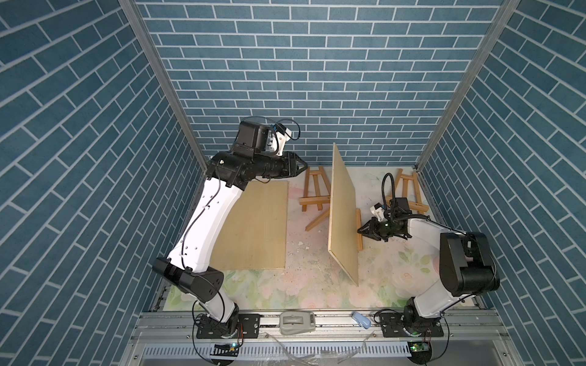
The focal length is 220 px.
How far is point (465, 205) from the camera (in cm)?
92.5
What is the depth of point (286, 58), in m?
0.839
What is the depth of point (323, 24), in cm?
75.5
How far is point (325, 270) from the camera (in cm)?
87.9
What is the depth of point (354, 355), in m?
0.699
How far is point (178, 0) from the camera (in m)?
0.714
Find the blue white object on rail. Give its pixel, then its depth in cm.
(363, 321), 74.7 cm
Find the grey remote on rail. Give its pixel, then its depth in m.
(291, 322), 0.731 m
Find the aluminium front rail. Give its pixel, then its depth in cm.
(337, 339), 73.6 cm
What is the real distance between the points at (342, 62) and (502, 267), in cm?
91.5
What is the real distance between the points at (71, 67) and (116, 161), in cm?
24.9
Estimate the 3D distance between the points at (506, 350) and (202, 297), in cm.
93.6
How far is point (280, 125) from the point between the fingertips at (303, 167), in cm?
14.2
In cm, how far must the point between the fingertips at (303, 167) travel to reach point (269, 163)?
14.4
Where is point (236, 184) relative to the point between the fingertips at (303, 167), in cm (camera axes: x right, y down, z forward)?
-13.4, 5.2, -21.8
